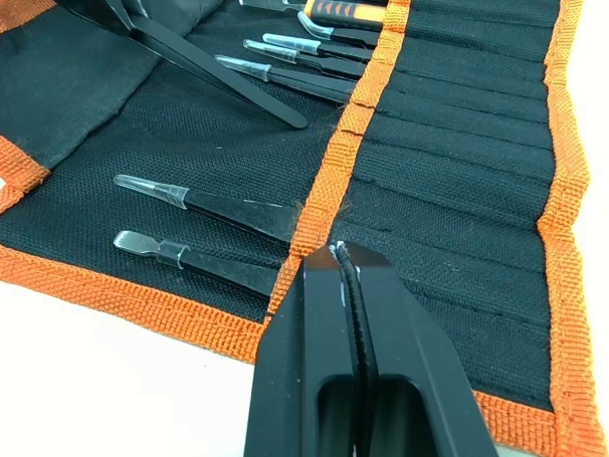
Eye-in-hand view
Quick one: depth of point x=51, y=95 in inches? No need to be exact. 6 inches.
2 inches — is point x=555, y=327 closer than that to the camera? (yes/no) No.
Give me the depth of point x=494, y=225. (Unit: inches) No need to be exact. 4 inches.
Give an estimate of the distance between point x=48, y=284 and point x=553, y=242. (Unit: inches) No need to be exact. 5 inches.
